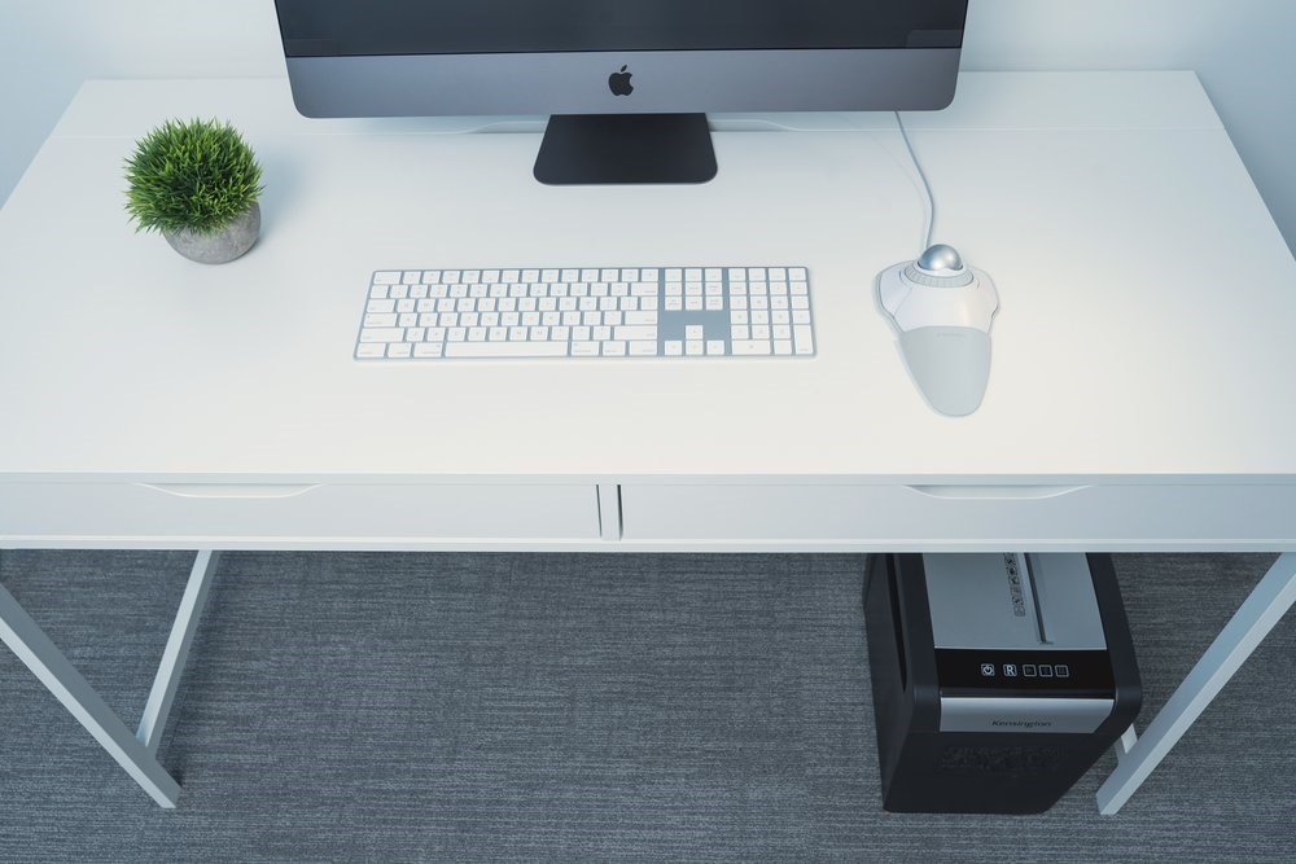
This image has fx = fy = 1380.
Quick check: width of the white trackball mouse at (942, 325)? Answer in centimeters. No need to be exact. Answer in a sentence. The estimated width of the white trackball mouse at (942, 325) is 10 centimeters.
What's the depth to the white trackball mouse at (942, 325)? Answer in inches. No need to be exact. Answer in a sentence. The range from the camera to the white trackball mouse at (942, 325) is 51 inches.
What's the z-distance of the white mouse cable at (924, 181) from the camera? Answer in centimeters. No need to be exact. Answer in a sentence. The range from the camera to the white mouse cable at (924, 181) is 146 centimeters.
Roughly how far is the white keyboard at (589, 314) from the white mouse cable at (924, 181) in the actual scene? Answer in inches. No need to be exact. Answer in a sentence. The straight-line distance between the white keyboard at (589, 314) and the white mouse cable at (924, 181) is 16 inches.
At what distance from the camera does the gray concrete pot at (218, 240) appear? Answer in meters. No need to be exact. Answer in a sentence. The distance between the lens and the gray concrete pot at (218, 240) is 1.37 meters.
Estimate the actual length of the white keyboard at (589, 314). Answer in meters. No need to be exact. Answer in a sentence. The longest measurement of the white keyboard at (589, 314) is around 0.43 meters.
